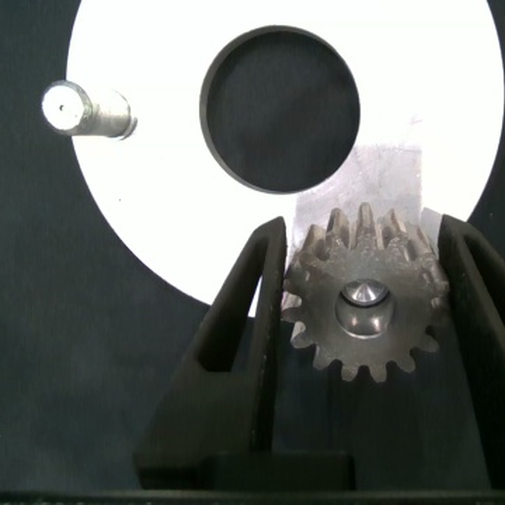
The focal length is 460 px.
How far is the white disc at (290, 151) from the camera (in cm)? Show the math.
Actual size ~ 13.3 cm
Opposite edges: (76, 151), (495, 151)
Apparent size = 495 - 76 = 419 px
Distance = focal length * actual size / apparent size = 460 * 13.3 / 419 = 14.6 cm
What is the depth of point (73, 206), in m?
0.16
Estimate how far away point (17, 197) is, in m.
0.16
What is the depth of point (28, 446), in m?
0.19
